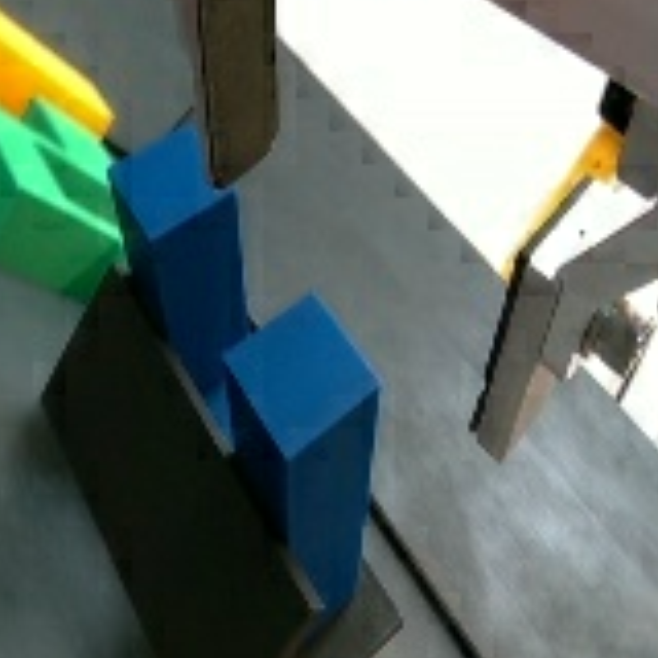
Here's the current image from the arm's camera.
Point (145, 80) vs point (39, 203), which is nearer the lens? Reply in plain English.
Point (39, 203), I think.
How far away from the viewer does point (265, 244) sit? (Unit: centimetres) Reply in plain English.
Approximately 52.9 cm.
Could you check which is nearer to the camera, point (376, 499) or point (191, 413)? Reply in plain English.
Point (191, 413) is closer.
